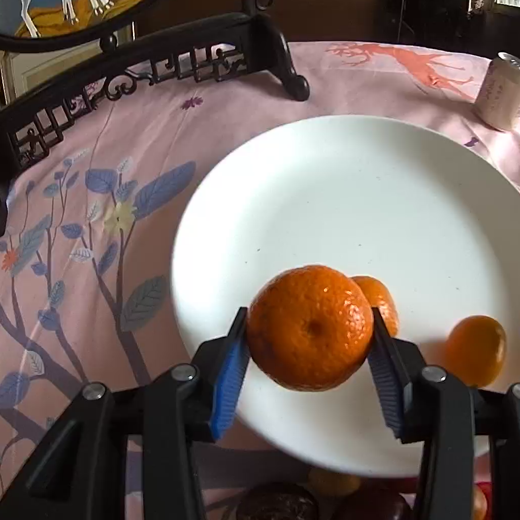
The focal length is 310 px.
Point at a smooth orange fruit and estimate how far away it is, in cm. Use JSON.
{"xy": [308, 332], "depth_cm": 9.4}
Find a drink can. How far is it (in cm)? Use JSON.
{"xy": [509, 87], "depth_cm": 27.7}
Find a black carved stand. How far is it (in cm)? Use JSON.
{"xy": [54, 101], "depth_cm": 22.6}
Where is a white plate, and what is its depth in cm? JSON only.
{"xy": [387, 199], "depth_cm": 23.5}
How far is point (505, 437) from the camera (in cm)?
5.5
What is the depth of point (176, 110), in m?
0.313
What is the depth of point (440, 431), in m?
0.056
